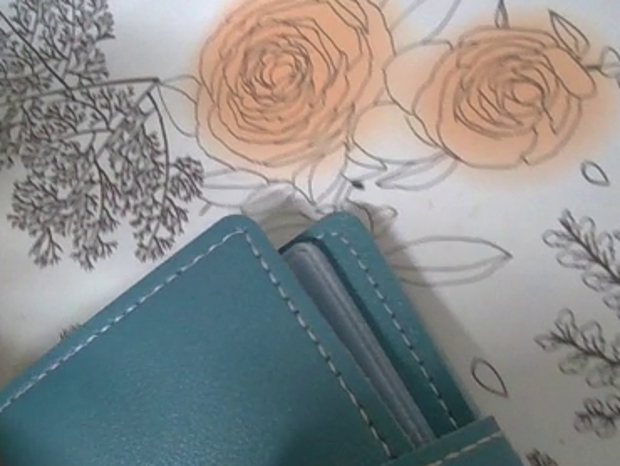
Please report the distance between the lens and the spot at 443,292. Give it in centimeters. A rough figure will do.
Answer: 11 centimeters.
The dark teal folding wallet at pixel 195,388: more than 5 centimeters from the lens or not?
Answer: Yes.
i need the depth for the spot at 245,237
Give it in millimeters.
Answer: 109 millimeters.
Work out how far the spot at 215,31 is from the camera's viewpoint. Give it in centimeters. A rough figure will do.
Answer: 14 centimeters.
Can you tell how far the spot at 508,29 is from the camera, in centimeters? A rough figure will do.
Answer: 12 centimeters.
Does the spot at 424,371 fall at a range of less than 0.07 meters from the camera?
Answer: No.
